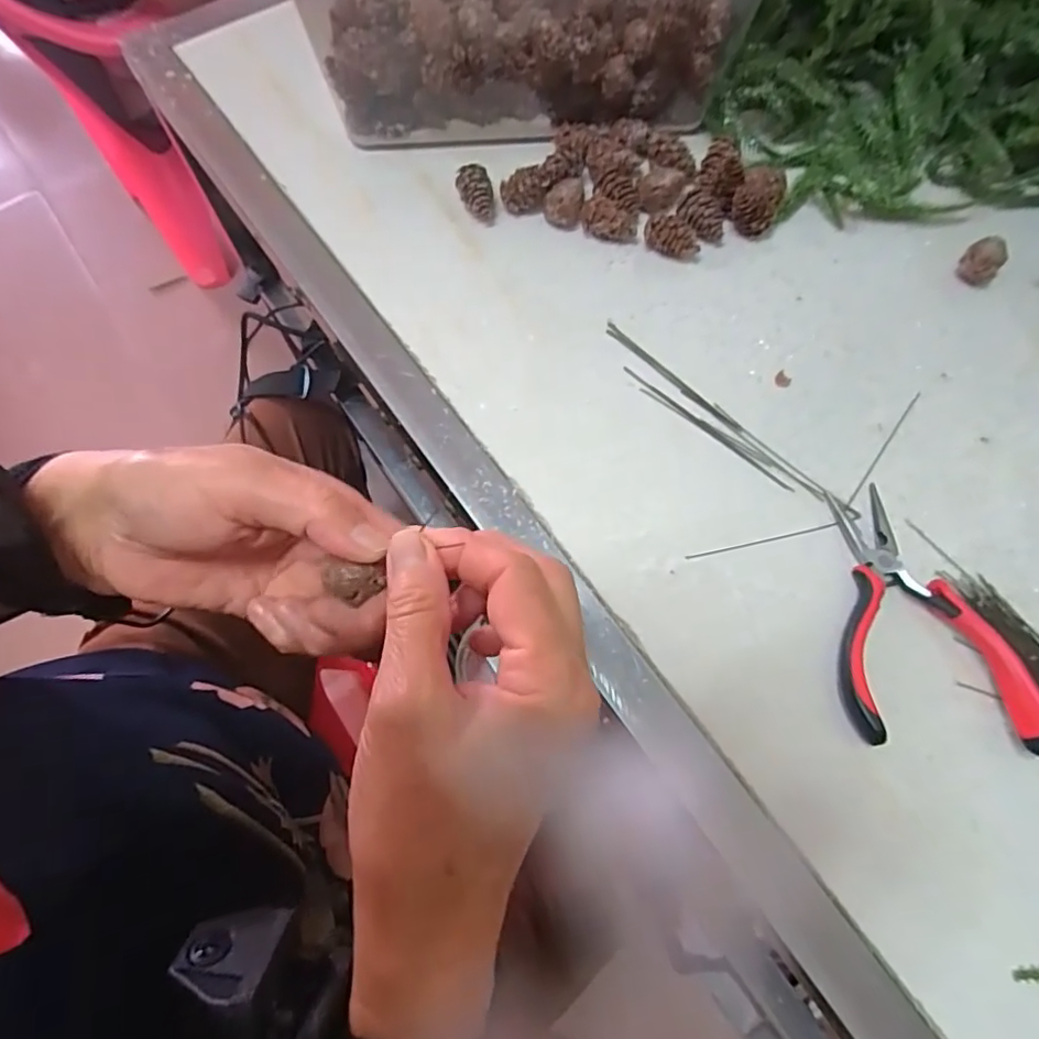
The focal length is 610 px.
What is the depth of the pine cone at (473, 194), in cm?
39.8
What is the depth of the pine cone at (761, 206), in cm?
39.2
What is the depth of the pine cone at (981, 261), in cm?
38.1
